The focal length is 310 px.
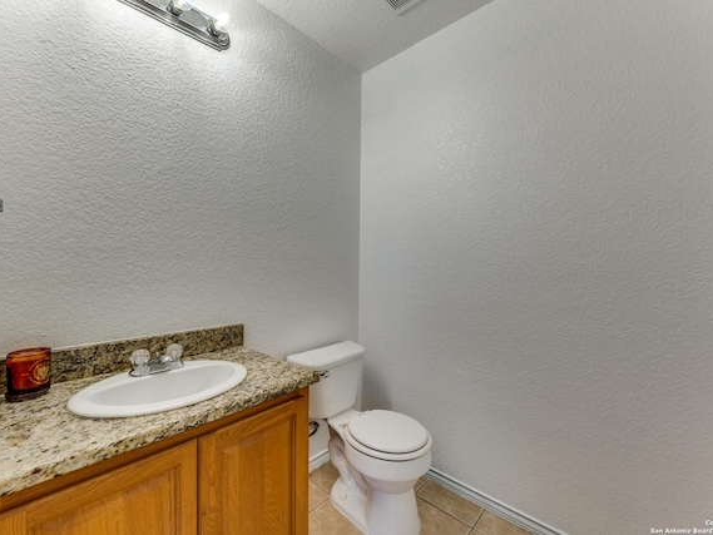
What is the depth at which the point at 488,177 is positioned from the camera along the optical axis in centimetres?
149

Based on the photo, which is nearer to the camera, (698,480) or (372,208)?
(698,480)

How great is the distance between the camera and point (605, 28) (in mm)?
1208

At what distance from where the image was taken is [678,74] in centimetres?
108

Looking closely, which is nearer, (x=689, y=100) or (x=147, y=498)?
(x=147, y=498)

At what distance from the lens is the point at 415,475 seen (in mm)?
1229

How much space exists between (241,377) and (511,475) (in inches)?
52.0

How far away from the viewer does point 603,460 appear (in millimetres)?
1216

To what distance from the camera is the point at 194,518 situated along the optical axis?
2.68ft

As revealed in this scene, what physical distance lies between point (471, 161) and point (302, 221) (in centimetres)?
92

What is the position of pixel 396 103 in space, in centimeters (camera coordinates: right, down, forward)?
(24, -97, 182)

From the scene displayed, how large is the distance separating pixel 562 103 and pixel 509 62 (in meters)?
0.33

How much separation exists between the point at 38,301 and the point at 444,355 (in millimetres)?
1646

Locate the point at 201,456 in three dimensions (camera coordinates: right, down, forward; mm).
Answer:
(-416, 508, 829)

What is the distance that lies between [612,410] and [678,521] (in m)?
0.39

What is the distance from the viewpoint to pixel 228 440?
89 centimetres

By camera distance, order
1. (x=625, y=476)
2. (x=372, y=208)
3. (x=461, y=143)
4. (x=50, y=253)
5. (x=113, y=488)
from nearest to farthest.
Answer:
(x=113, y=488) < (x=50, y=253) < (x=625, y=476) < (x=461, y=143) < (x=372, y=208)

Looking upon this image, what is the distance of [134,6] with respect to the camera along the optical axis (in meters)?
1.12

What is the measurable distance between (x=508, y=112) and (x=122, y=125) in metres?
1.59

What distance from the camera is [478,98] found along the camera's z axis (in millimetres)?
1516

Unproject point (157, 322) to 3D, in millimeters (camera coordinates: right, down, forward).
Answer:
(-763, 212, 1184)

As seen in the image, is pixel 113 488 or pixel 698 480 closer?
pixel 113 488

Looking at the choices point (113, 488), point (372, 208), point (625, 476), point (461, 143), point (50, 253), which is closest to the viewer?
point (113, 488)
